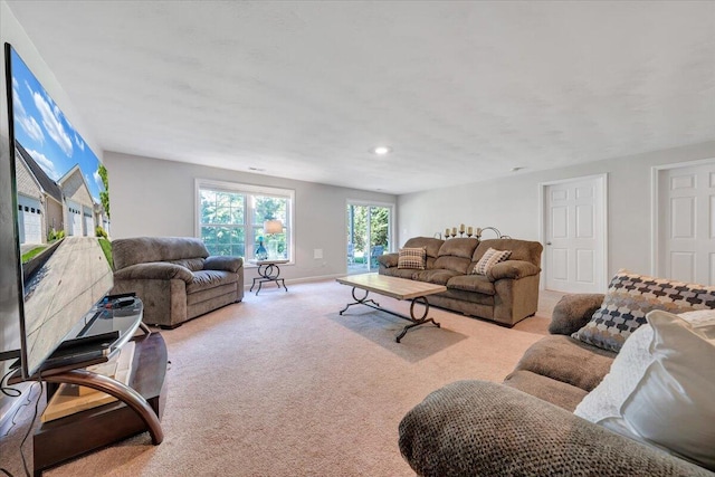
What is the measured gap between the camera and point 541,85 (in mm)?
2076

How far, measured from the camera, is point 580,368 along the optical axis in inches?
46.1

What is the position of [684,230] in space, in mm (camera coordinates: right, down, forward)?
(4272, -102, 3584)

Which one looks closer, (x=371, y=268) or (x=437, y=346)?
(x=437, y=346)

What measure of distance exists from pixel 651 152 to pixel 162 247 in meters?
6.63

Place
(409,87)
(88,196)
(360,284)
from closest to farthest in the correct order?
(88,196)
(409,87)
(360,284)

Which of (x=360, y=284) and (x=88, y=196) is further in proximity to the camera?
(x=360, y=284)

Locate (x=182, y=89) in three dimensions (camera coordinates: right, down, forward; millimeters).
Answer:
(-1383, -1175, 2168)

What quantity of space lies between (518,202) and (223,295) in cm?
514

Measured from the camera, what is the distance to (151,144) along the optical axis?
3.49 m

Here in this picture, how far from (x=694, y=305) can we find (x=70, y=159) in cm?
304

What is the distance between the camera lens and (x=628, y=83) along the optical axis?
2.03 meters

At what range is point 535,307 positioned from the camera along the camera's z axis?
3344 mm

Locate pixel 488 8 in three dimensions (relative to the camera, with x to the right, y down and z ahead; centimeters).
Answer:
(66, -115, 137)

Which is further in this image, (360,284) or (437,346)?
(360,284)

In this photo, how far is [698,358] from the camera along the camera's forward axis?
553 millimetres

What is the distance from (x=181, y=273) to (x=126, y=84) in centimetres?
175

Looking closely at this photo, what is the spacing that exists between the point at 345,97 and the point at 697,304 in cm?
240

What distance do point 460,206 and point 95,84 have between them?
5.74 meters

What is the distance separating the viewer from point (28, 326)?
891 mm

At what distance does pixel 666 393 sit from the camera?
0.57 metres

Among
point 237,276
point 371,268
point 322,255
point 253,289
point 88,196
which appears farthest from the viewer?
point 371,268

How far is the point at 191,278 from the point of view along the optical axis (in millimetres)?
3008
